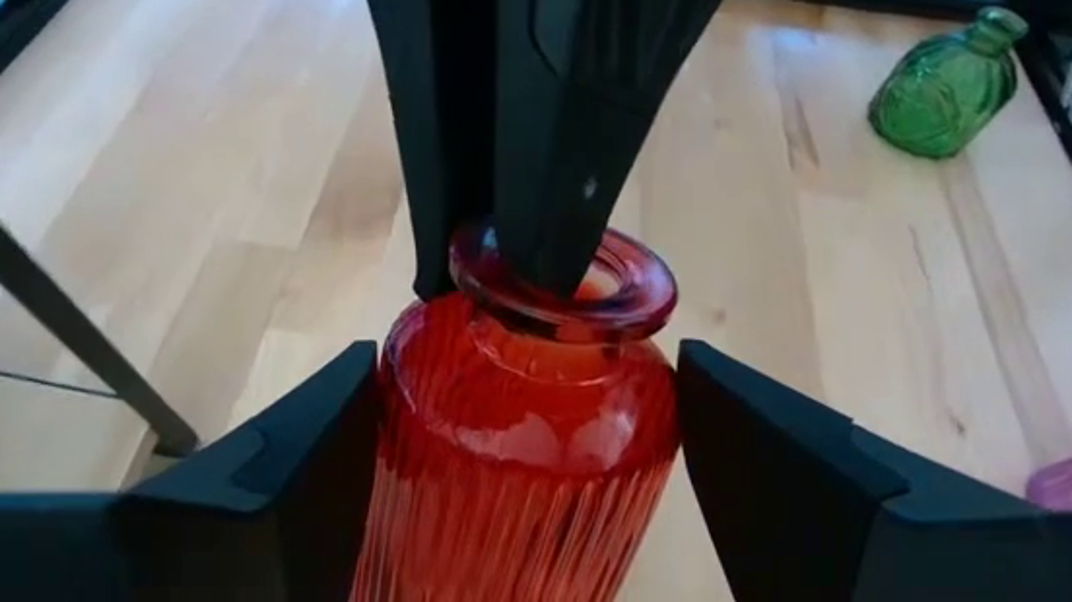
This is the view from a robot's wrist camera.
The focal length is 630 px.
For someone standing across from the camera and looking straight back at it, is the red translucent vase located at 529,424 to the right or left of the green vase located at 948,88? Answer in JSON. Answer: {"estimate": "right"}
To centre the green vase located at 948,88 in the photo, should the green vase located at 948,88 be slid right or left, as seen from the camera? Answer in JSON. Answer: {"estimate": "left"}
Using a depth slice that isolates whichever of the green vase located at 948,88 and the red translucent vase located at 529,424 is nearer, would the slice contain the red translucent vase located at 529,424? Answer in JSON. Answer: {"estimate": "yes"}
Assuming they are the same real size, which would fill less of this camera's frame, the red translucent vase located at 529,424 or the green vase located at 948,88? Answer in JSON. Answer: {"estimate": "the green vase"}
